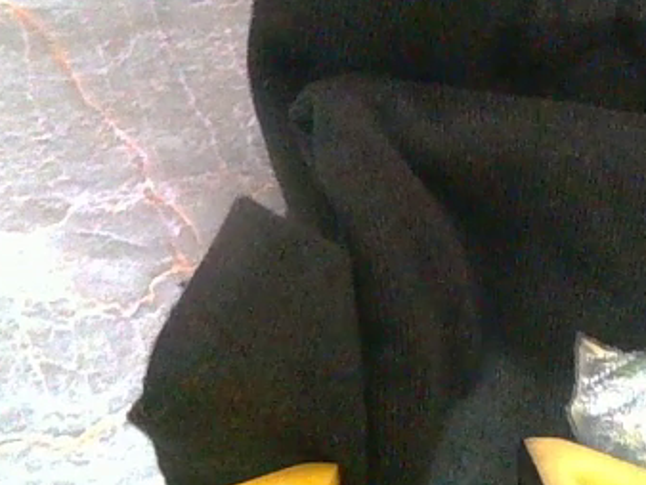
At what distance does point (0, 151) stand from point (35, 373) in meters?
0.039

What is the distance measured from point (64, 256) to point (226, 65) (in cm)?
4.2

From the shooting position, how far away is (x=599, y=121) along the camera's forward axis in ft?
0.350

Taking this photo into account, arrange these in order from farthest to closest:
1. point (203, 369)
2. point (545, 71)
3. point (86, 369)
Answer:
point (86, 369), point (545, 71), point (203, 369)

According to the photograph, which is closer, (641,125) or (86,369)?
(641,125)

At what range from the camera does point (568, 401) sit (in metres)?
0.113

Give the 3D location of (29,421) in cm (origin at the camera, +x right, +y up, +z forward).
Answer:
(-5.1, -3.1, 14.1)

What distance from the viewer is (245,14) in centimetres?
11.8

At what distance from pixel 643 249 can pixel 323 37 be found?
0.186ft

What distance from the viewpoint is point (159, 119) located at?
124mm

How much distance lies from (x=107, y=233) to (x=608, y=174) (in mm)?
81

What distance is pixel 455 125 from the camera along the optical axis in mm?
106

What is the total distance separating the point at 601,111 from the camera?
107 mm

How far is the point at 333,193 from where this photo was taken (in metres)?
0.100

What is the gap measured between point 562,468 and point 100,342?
3.32 inches

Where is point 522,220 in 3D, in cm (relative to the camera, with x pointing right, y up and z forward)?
(2.9, 0.3, 10.8)

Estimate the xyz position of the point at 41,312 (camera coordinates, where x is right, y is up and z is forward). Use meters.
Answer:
(-0.047, -0.012, 0.135)

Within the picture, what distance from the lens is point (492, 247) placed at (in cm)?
11.0

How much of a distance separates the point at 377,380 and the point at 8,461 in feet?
0.270

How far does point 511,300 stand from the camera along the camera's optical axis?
112mm

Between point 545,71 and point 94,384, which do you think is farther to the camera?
point 94,384

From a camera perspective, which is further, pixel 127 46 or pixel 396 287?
pixel 127 46

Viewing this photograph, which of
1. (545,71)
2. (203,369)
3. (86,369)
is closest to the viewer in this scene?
(203,369)
